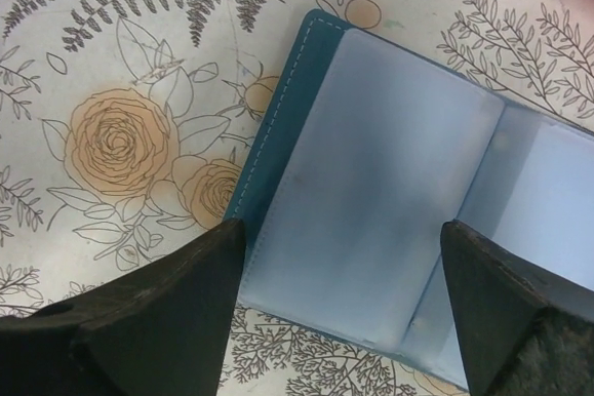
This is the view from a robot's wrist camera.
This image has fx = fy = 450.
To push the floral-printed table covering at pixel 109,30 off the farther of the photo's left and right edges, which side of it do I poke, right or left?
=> left
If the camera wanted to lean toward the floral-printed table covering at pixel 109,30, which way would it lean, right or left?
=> left
